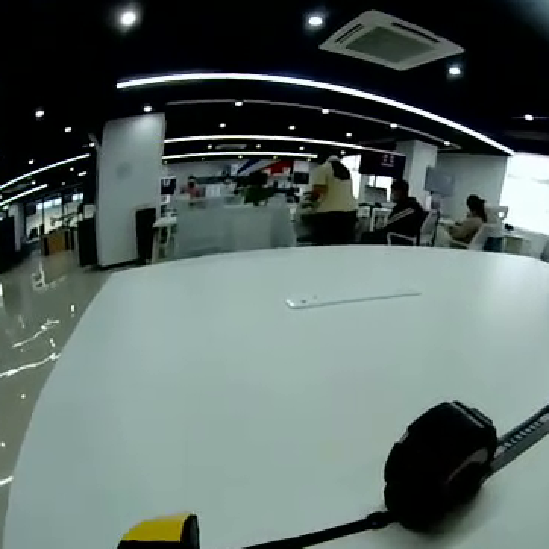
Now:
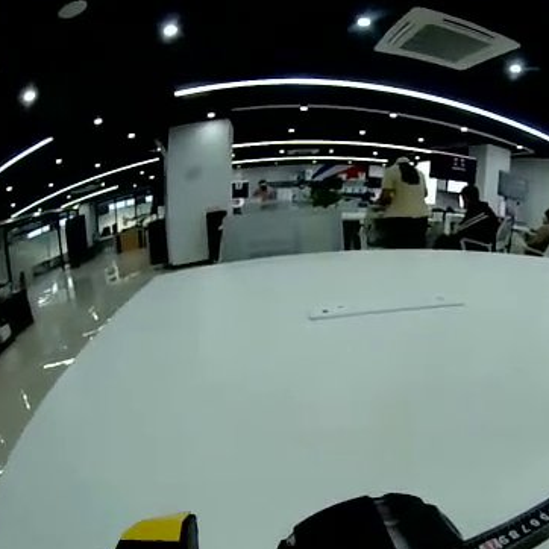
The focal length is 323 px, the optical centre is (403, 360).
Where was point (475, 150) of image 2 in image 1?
[402, 146]
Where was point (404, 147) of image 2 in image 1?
[332, 143]
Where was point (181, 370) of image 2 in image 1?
[189, 357]
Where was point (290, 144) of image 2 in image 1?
[219, 139]
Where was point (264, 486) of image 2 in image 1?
[316, 436]
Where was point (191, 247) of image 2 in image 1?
[121, 248]
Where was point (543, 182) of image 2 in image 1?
[469, 177]
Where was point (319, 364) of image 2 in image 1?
[318, 344]
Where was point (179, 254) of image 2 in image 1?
[109, 254]
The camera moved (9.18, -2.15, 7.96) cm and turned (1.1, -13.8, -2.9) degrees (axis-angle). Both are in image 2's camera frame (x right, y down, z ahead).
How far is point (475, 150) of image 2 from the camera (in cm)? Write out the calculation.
Same point in image 1: (402, 146)
Lens distortion: too large to triangulate
Estimated depth ≈ 577.9 cm
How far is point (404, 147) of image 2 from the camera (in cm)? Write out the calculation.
Same point in image 1: (332, 143)
Lens distortion: too large to triangulate
Estimated depth ≈ 548.5 cm
